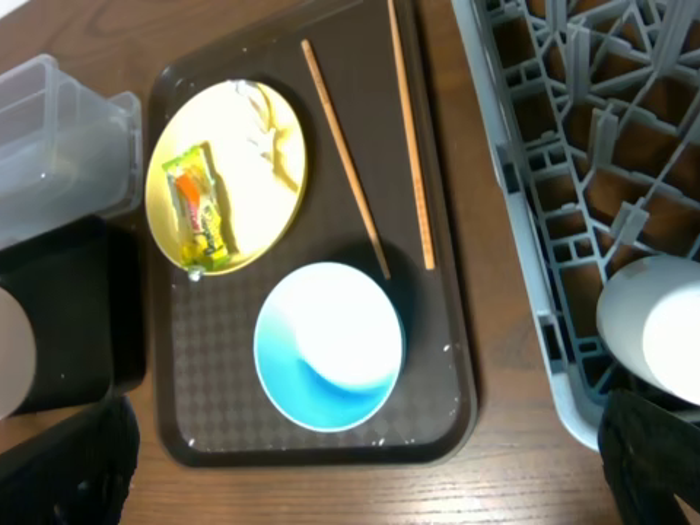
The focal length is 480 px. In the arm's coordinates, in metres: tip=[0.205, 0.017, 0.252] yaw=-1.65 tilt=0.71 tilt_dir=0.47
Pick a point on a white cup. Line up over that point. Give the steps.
White cup: at (699, 333)
Where the gripper would land: (513, 367)
Offset right in the picture ≈ 0.091 m
Offset up in the picture ≈ 0.022 m
Picture right, in the arm's axes = (cos(yaw), sin(yaw)) = (cos(-1.65), sin(-1.65)) = (-0.079, -0.997)
Picture up, in the arm's axes = (-sin(yaw), cos(yaw)) = (0.997, -0.079)
Move = offset right × picture right + offset up × picture up = 0.091 × (-0.079, -0.997) + 0.022 × (0.997, -0.079) = (0.015, -0.092) m
Target = tip + move = (0.205, 0.017) + (0.015, -0.092) = (0.220, -0.075) m
Length of the move = √(0.015² + (-0.092)²) = 0.093 m
Lined up before the move (within 0.02 m)? 0.093 ≥ 0.02, so no
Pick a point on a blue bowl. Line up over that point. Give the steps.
Blue bowl: at (328, 340)
Where the gripper would land: (513, 367)
Offset right in the picture ≈ -0.141 m
Offset up in the picture ≈ 0.018 m
Picture right, in the arm's axes = (cos(yaw), sin(yaw)) = (cos(-1.65), sin(-1.65)) = (-0.079, -0.997)
Picture up, in the arm's axes = (-sin(yaw), cos(yaw)) = (0.997, -0.079)
Move = offset right × picture right + offset up × picture up = -0.141 × (-0.079, -0.997) + 0.018 × (0.997, -0.079) = (0.029, 0.139) m
Target = tip + move = (0.205, 0.017) + (0.029, 0.139) = (0.234, 0.156) m
Length of the move = √(0.029² + 0.139²) = 0.142 m
Lined up before the move (within 0.02 m)? 0.142 ≥ 0.02, so no
